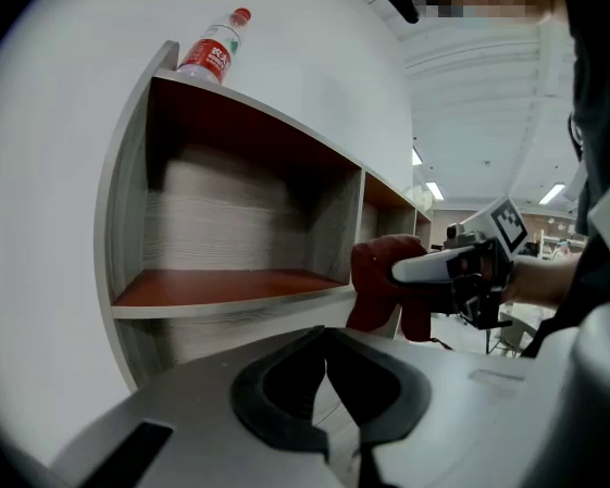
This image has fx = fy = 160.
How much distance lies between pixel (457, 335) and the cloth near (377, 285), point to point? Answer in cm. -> 283.1 centimeters
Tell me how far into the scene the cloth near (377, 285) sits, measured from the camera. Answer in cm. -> 16.2 centimeters
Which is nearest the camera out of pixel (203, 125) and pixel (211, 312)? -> pixel (211, 312)
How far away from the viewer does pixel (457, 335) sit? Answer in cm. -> 159.2 centimeters
